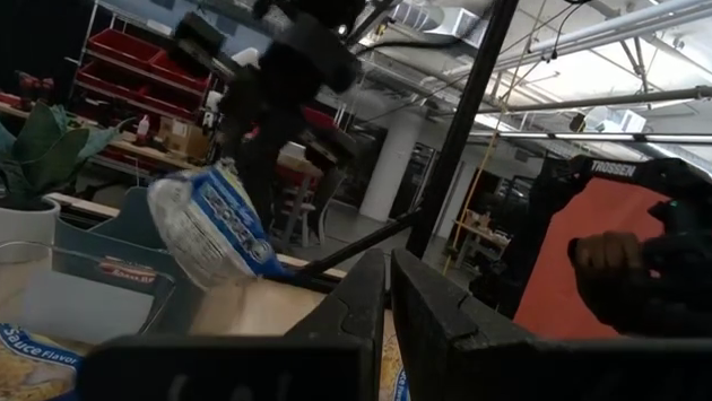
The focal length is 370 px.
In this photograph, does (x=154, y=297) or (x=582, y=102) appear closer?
(x=154, y=297)

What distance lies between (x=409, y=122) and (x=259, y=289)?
14.841 ft

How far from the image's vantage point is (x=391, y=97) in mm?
4917

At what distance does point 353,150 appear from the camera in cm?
34.7

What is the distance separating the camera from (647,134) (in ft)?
12.962

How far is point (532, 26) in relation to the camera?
3475mm

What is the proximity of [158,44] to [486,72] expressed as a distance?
12.475ft

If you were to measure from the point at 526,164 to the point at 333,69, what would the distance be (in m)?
5.172

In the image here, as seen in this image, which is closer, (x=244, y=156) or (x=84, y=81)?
(x=244, y=156)

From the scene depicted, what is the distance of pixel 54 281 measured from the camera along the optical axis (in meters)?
0.369

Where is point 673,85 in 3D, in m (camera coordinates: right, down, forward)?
(2.947, -1.071, 3.355)

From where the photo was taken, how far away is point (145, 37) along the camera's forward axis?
3.558 meters

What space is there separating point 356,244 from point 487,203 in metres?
4.472

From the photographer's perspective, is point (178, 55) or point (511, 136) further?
point (511, 136)

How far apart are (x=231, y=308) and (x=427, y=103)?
4.776m

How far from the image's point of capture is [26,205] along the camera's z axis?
49.9 cm

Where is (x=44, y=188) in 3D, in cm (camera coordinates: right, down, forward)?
(-42.9, -1.7, 50.2)

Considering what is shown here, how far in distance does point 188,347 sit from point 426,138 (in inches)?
200.52

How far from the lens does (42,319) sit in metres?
0.372

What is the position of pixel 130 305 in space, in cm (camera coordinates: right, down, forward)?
(-24.0, 11.2, 38.6)

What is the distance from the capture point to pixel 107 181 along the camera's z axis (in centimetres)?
315.8

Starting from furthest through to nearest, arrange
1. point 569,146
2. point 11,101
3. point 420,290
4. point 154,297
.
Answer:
1. point 569,146
2. point 11,101
3. point 154,297
4. point 420,290

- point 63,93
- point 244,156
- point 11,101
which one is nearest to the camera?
point 244,156
